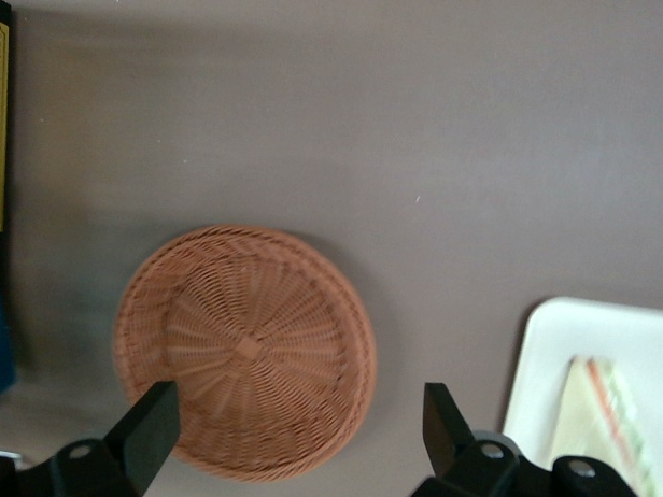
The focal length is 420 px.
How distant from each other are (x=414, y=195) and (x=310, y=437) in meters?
0.298

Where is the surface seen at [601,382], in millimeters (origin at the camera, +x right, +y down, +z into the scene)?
(300, 149, 456)

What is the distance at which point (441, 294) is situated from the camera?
46.7cm

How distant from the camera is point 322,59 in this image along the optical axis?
1.468 feet

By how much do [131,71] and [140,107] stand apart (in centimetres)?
4.0

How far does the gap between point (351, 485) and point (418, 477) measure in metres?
0.084

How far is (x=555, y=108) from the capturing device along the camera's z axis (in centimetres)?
42.6

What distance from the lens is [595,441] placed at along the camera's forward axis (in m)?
0.467

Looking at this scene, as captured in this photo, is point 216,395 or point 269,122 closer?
point 269,122

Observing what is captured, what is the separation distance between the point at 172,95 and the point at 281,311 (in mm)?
273

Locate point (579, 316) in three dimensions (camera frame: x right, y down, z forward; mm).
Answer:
(270, 74, 448)

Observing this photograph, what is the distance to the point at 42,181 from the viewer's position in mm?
504

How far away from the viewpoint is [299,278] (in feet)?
1.535

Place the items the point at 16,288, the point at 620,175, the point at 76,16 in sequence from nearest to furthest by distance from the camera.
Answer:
the point at 620,175
the point at 76,16
the point at 16,288

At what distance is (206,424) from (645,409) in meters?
0.503

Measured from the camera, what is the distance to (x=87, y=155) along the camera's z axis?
494 mm

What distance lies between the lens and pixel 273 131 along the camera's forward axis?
18.26 inches

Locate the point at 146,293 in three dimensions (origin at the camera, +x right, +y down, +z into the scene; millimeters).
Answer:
(-205, 50, 464)

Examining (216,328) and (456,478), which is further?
(216,328)

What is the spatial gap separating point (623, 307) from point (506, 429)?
7.40 inches

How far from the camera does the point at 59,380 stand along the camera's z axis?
0.542m

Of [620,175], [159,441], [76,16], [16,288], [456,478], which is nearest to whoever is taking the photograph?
[456,478]
